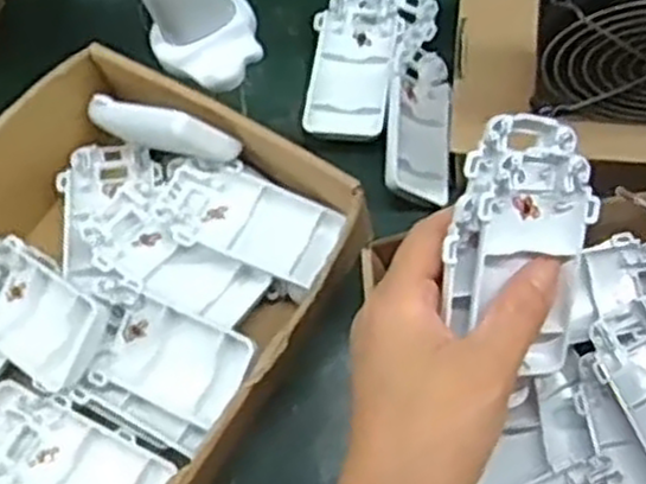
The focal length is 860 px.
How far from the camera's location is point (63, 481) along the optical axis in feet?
1.489

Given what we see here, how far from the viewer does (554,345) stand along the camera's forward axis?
0.367m

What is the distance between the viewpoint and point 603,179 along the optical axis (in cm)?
46.4

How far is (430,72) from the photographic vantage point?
511 millimetres

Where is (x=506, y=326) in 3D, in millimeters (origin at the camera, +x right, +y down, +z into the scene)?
(73, 33, 342)

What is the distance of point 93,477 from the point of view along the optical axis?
0.451 meters

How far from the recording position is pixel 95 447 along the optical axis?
1.502ft

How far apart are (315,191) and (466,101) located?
0.093 m

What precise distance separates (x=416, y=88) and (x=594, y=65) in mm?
139

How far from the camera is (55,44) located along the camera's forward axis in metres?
0.609

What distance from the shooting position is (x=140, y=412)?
45.2 centimetres

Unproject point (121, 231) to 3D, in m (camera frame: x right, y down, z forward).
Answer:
(-0.102, -0.008, 0.486)

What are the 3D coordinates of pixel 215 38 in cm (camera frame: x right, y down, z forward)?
(-6.5, -12.5, 53.9)

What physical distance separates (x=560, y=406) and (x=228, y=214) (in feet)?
0.653

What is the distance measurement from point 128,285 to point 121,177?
0.091 meters

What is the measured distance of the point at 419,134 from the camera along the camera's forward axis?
1.593 ft
